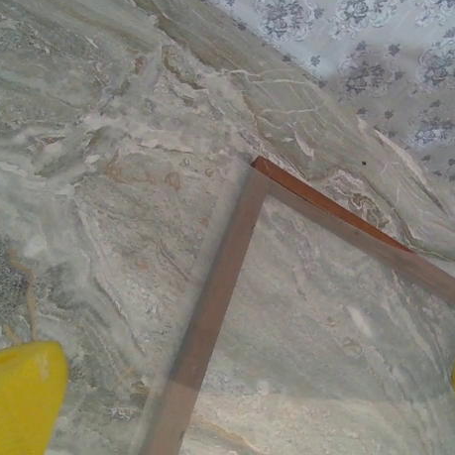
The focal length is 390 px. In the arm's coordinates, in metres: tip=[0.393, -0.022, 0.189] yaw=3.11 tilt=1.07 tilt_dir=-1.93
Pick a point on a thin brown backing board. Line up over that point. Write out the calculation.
Thin brown backing board: at (174, 405)
Where the gripper would land: (109, 410)
Offset right in the image ≈ 0.039 m
Offset up in the image ≈ 0.004 m
Image right, in the arm's axes = (cos(yaw), sin(yaw)) = (cos(3.11), sin(3.11)) = (-1.000, 0.032)
Image up, in the arm's axes = (-sin(yaw), cos(yaw)) = (-0.032, -1.000)
Move = offset right · image right + offset up · image up = 0.039 · (-1.000, 0.032) + 0.004 · (-0.032, -1.000) = (-0.039, -0.003) m
Goal = tip + move = (0.393, -0.022) + (-0.039, -0.003) = (0.354, -0.025) m
Distance to move = √((-0.039)² + (-0.003)²) = 0.039 m
Lined up to begin with (within 0.02 m)? 0.039 ≥ 0.02, so no
